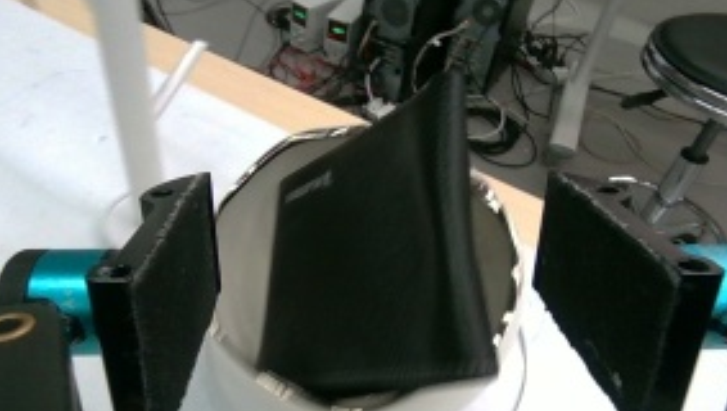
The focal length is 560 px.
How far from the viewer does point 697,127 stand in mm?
1764

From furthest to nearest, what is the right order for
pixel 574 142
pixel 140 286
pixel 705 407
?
pixel 574 142, pixel 705 407, pixel 140 286

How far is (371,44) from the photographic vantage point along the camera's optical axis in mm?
1611

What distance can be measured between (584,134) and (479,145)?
1.107ft

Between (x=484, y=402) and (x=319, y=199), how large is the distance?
5.06 inches

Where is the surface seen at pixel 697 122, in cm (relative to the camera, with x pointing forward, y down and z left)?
(178.9, -25.4, -102.5)

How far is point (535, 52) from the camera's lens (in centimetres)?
187.3

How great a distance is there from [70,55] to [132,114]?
0.255 meters

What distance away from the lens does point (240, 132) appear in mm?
414

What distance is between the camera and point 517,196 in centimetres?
41.6

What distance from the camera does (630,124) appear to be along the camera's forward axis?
1.734 m

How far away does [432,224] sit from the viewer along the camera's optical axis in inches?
6.98

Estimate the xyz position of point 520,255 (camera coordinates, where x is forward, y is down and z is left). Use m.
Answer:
(0.216, 0.019, -0.060)

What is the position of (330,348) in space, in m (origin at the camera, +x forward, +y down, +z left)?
(0.195, 0.051, 0.012)

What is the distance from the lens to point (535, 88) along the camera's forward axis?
1.824 m

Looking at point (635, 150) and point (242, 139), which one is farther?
point (635, 150)

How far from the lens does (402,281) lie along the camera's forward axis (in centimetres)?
18.0

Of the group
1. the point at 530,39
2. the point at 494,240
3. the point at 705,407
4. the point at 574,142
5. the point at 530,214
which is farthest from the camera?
the point at 530,39

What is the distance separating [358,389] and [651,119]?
6.023 ft

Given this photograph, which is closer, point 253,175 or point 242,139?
point 253,175

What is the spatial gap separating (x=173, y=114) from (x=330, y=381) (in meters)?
0.298

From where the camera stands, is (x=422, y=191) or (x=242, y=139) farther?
(x=242, y=139)
